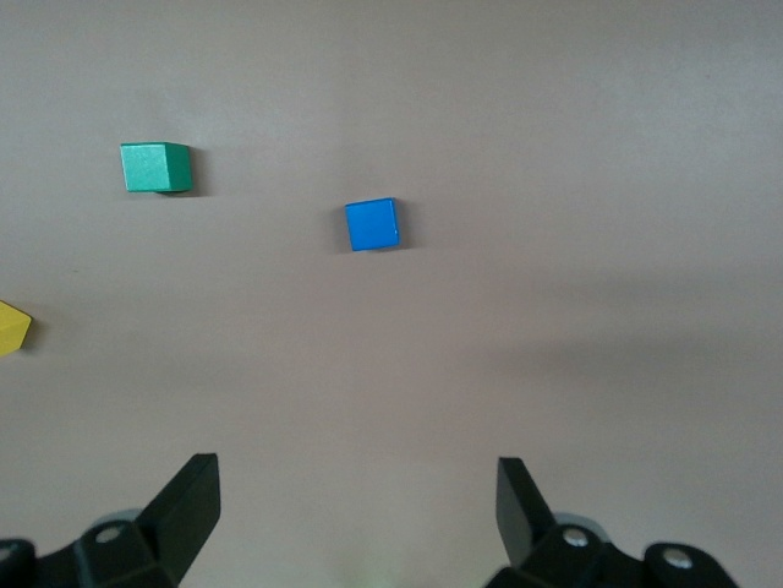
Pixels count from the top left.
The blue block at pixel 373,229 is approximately five centimetres in width.
